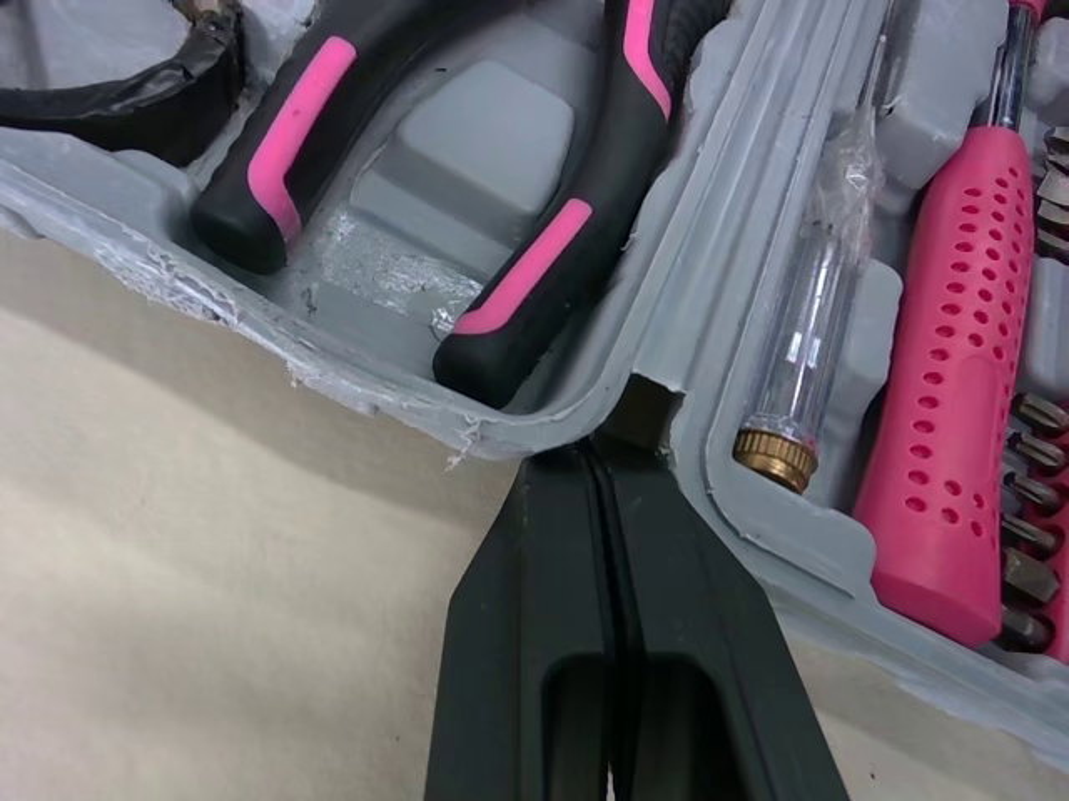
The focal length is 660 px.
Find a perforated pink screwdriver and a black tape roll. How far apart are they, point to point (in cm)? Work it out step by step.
Perforated pink screwdriver: pixel (929, 488), depth ≈ 9.3 cm
Black tape roll: pixel (164, 112), depth ≈ 8.1 cm
Difference across the image ≈ 11.3 cm
Depth difference = 9.3 - 8.1 = 1.2 cm
Total distance = sqrt(difference across the image^2 + depth difference^2) = sqrt(11.3^2 + 1.2^2) = 11.4 cm
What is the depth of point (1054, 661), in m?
0.090
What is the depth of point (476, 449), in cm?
7.8
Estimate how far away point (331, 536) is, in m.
0.095
